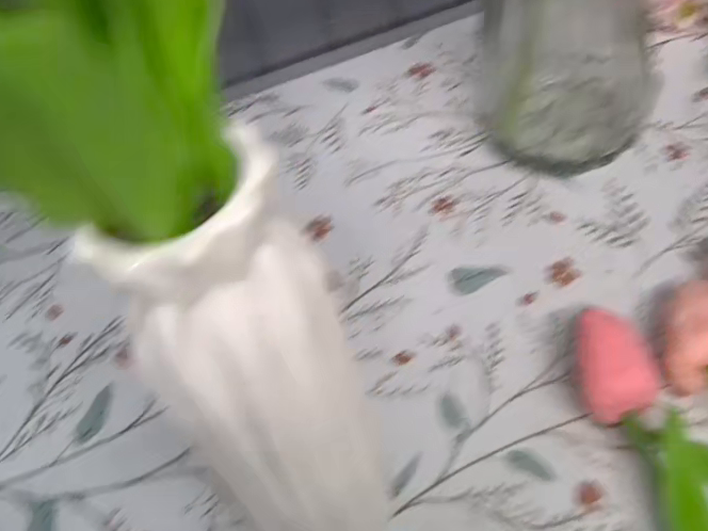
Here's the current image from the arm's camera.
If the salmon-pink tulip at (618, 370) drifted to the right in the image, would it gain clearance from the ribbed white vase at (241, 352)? yes
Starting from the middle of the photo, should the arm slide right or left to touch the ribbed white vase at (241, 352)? left
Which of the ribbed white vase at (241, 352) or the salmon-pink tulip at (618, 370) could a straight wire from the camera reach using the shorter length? the ribbed white vase
